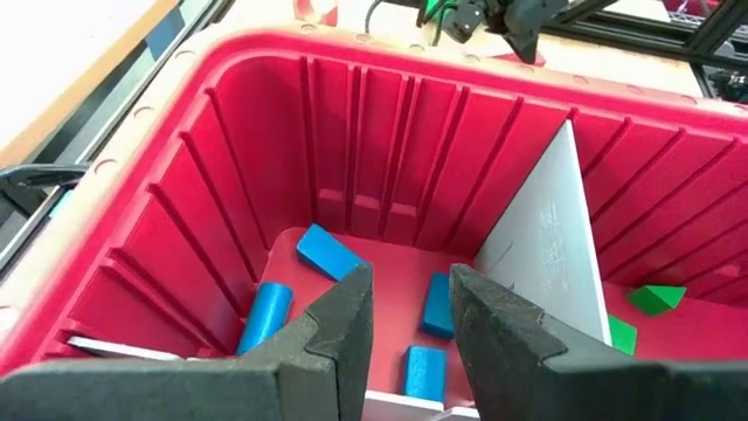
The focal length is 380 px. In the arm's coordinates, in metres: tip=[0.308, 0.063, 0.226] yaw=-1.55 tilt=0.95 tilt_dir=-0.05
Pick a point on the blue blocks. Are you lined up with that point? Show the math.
Blue blocks: pixel (327, 253)
Going straight down, the gripper lands at: (362, 402)
Offset right in the picture ≈ -0.036 m
Offset up in the picture ≈ 0.123 m
Picture right, in the arm's axes = (cos(yaw), sin(yaw)) = (cos(-1.55), sin(-1.55)) = (0.021, -1.000)
Picture up, in the arm's axes = (-sin(yaw), cos(yaw)) = (1.000, 0.021)
Move = offset right × picture right + offset up × picture up = -0.036 × (0.021, -1.000) + 0.123 × (1.000, 0.021) = (0.122, 0.039) m
Goal = tip + move = (0.308, 0.063) + (0.122, 0.039) = (0.430, 0.102) m
Length of the move = √(0.122² + 0.039²) = 0.128 m
Lined up (within 0.02 m)? 0.128 ≥ 0.02, so no
